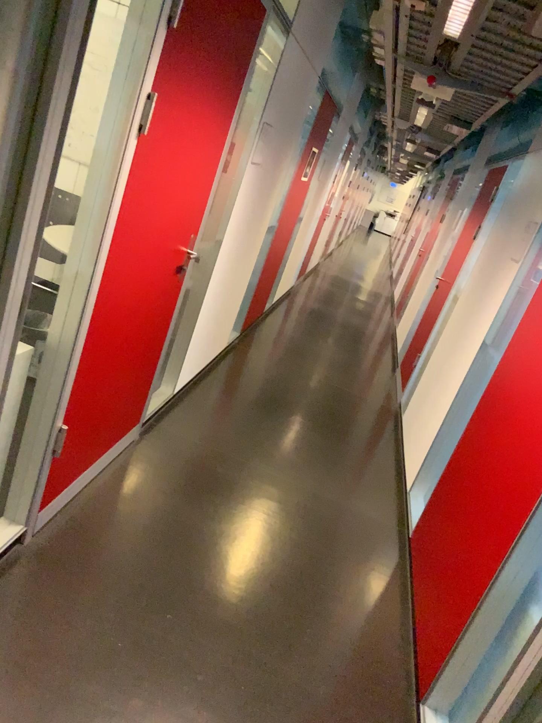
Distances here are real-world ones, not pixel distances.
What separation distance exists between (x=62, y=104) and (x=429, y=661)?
6.62 feet

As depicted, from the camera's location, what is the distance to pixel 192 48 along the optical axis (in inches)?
76.0

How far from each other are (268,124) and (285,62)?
0.35 m

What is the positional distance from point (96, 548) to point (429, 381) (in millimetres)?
2550

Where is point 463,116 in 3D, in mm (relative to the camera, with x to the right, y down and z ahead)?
(1382, -1705, 4297)

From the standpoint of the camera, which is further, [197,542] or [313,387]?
[313,387]

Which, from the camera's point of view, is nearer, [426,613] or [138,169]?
[138,169]

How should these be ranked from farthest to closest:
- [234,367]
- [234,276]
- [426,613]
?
1. [234,367]
2. [234,276]
3. [426,613]

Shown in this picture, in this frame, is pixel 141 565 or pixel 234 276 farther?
pixel 234 276

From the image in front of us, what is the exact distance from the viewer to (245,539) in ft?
8.73

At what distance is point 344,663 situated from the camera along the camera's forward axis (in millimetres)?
2182

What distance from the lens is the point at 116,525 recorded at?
2.44m

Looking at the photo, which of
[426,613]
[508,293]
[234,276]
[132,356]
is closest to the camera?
[426,613]

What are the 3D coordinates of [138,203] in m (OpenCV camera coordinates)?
(-0.44, -0.51, 2.02)

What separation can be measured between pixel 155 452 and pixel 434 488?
4.56 ft

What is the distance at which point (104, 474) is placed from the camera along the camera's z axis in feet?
8.99

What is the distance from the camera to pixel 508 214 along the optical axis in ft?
12.9

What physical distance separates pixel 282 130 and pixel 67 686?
10.4ft

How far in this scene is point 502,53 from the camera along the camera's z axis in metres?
2.69

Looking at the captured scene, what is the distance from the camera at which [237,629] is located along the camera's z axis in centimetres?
215

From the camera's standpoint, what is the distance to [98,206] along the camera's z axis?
1796 millimetres

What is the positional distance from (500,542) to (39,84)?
5.80 feet

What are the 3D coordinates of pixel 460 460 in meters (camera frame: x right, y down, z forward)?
(0.82, 0.46, 2.60)
